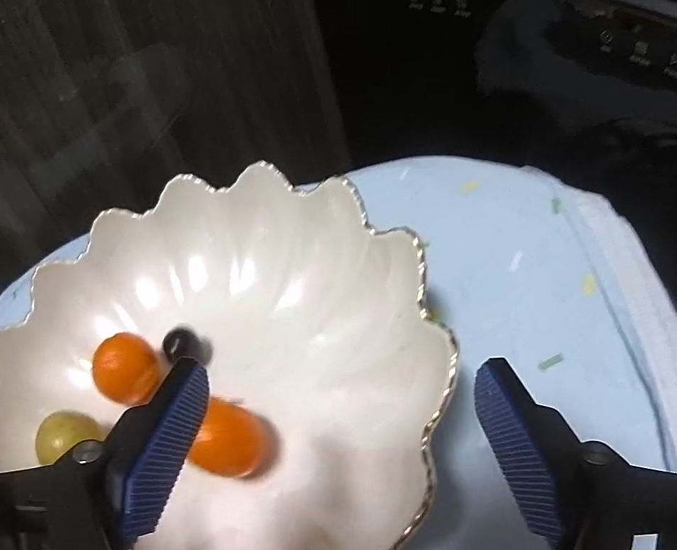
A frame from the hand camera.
Q1. Quick one: depth of the spot at pixel [675, 208]?
A1. 277 mm

Q2. Along the viewing direction, how far away is the spot at pixel [326, 176]?
A2. 696 mm

Q3. Give me the depth of the spot at pixel [161, 378].
A3. 249 mm

Q4. How far away does the spot at pixel [637, 291] sit from the point where this was shot?
A4. 217 mm

Q5. Would the spot at pixel [574, 70] be more than 130 mm from the camera in this shot?
A5. Yes

Q6. Estimate, in the real 3D scene, the distance from the spot at pixel [660, 199] to the spot at pixel [574, 70].
A6. 129 mm

Q7. Give me the direct distance from the spot at pixel [637, 291] to the spot at pixel [161, 378].
A7. 291 mm

Q8. Straight-line distance, the spot at pixel [246, 282] to the spot at pixel [326, 176]?
A8. 446 mm

